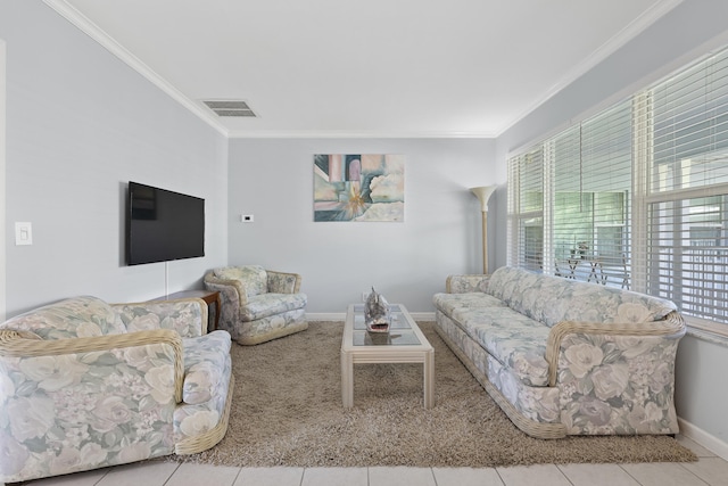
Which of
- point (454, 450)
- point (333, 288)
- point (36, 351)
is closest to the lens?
point (36, 351)

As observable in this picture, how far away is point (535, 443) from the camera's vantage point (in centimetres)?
193

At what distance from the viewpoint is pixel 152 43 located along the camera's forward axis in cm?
261

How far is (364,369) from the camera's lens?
299 centimetres

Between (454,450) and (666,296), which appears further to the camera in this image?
(666,296)

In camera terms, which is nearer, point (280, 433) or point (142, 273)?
point (280, 433)

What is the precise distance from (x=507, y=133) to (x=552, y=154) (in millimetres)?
1007

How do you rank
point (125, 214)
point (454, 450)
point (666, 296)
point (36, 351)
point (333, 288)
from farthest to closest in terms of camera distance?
point (333, 288) > point (125, 214) > point (666, 296) > point (454, 450) > point (36, 351)

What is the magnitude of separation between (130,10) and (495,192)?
13.7ft

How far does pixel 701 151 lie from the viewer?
6.56ft

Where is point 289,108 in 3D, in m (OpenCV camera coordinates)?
(-0.82, -1.47, 3.86)

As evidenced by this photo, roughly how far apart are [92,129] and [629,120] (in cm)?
376

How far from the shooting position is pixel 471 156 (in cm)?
475

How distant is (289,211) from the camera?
15.5ft

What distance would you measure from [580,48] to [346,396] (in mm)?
3042

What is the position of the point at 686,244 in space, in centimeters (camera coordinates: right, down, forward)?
(191, 1, 209)

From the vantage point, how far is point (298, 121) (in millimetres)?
4258

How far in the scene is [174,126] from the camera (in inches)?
138

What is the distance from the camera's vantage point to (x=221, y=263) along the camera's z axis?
15.1ft

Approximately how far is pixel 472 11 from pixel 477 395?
256cm

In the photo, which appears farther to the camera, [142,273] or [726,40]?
[142,273]

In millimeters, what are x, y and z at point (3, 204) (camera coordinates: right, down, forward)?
(-1890, -203, 1849)

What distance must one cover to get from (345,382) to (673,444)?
1861mm
